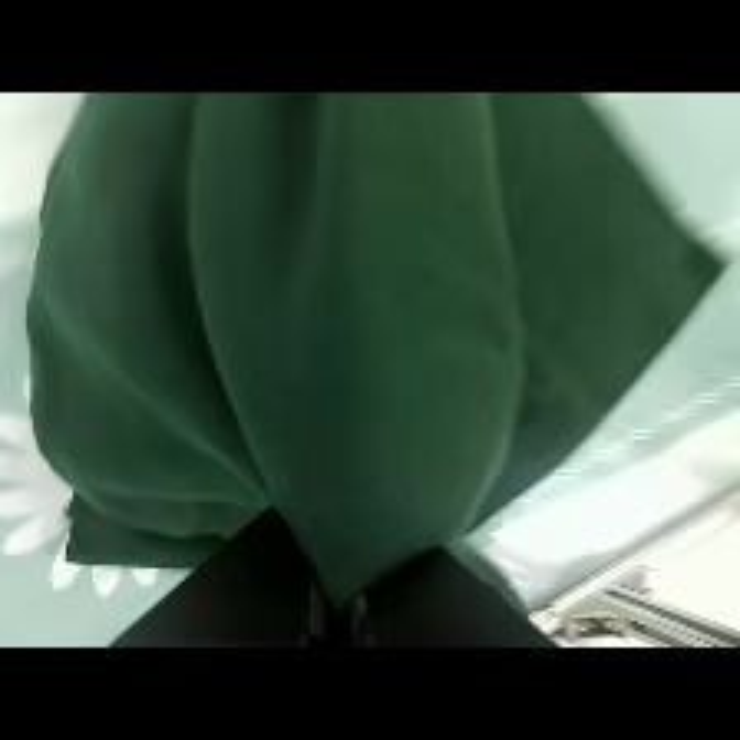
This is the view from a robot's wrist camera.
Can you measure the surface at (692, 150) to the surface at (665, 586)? ~11.7 inches
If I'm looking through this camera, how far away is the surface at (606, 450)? ~20.7 inches
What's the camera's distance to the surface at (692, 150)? ~21.4 inches
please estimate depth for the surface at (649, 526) ~21.3 inches
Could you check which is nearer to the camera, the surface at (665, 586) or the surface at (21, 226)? the surface at (21, 226)
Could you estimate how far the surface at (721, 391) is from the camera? ~22.5 inches
